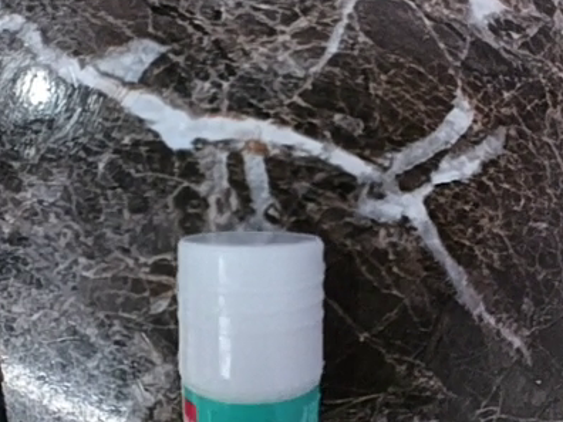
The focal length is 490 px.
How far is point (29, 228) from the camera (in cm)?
9.2
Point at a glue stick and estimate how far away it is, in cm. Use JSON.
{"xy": [250, 284], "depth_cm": 7.0}
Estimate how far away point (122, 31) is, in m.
0.088
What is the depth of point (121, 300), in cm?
9.3
